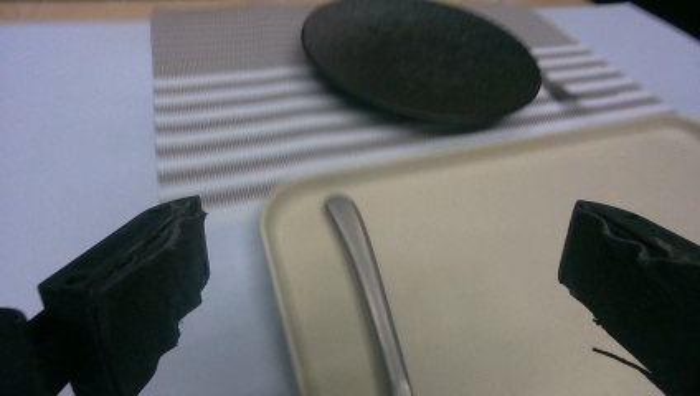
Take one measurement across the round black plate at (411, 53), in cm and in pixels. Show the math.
Actual size ≈ 20.1 cm
Edge pixels: (303, 35), (539, 83)
Size in the image = √((539 - 303)² + (83 - 35)²) = 241 px
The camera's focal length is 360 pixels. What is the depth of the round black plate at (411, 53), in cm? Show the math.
Depth = focal length · actual size / size in the image = 360 · 20.1 / 241 = 30.0 cm
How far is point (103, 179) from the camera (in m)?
0.209
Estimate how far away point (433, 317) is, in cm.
17.6
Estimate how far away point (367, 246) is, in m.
0.195
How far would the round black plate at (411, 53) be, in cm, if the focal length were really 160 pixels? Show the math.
Depth = focal length · actual size / size in the image = 160 · 20.1 / 241 = 13.3 cm
